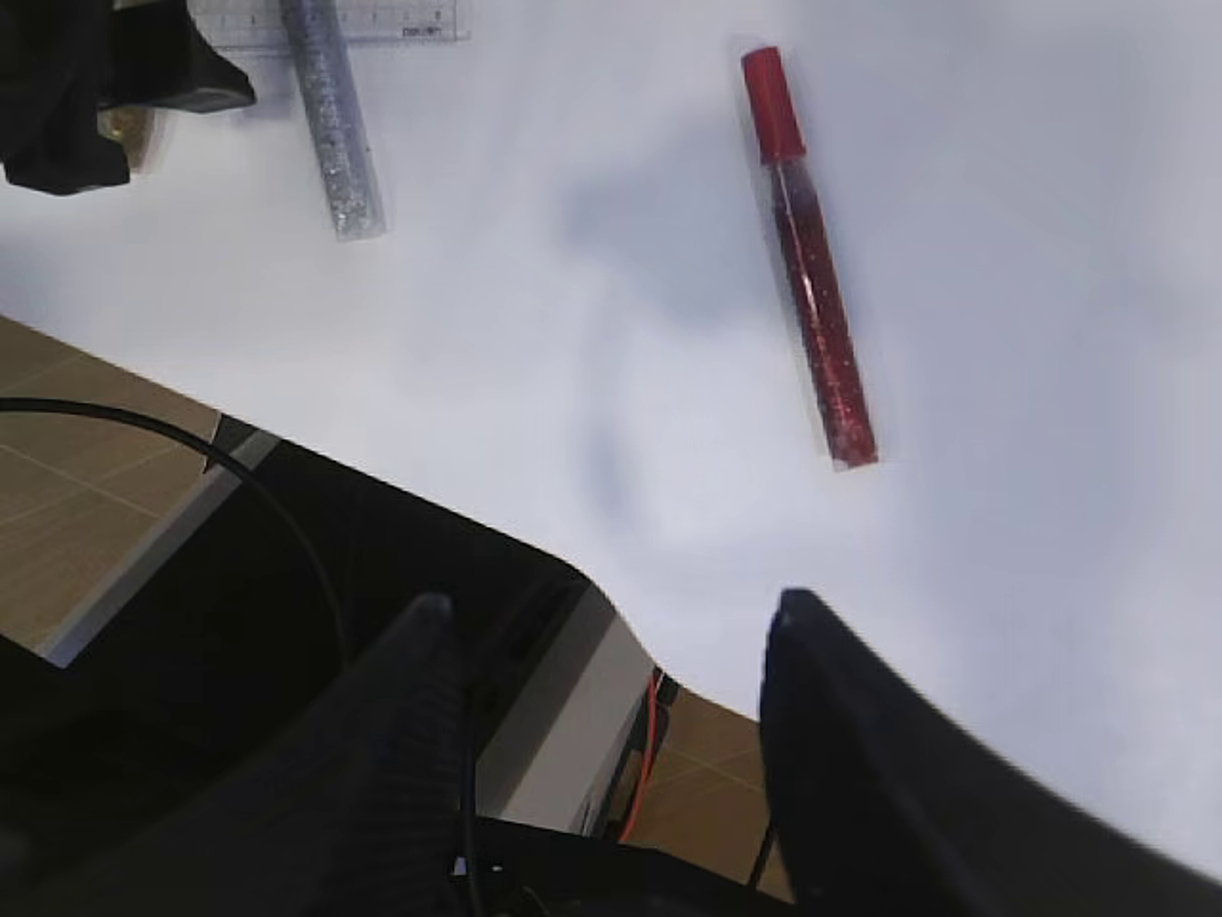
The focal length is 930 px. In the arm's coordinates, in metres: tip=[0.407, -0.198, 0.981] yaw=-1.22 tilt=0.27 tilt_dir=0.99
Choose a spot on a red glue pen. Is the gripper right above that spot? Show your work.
Red glue pen: pixel (812, 268)
Where the gripper would land: (688, 377)
Gap right in the picture ≈ 0.037 m
Gap up in the picture ≈ 0.035 m
Picture right, in the arm's axes = (cos(yaw), sin(yaw)) = (cos(-1.22), sin(-1.22)) = (0.344, -0.939)
Picture up, in the arm's axes = (-sin(yaw), cos(yaw)) = (0.939, 0.344)
Move = gap right × picture right + gap up × picture up = 0.037 × (0.344, -0.939) + 0.035 × (0.939, 0.344) = (0.046, -0.023) m
New position = tip + move = (0.407, -0.198) + (0.046, -0.023) = (0.453, -0.221) m
Length of the move = √(0.046² + (-0.023)²) = 0.051 m
Lined up (within 0.02 m)? 0.051 ≥ 0.02, so no
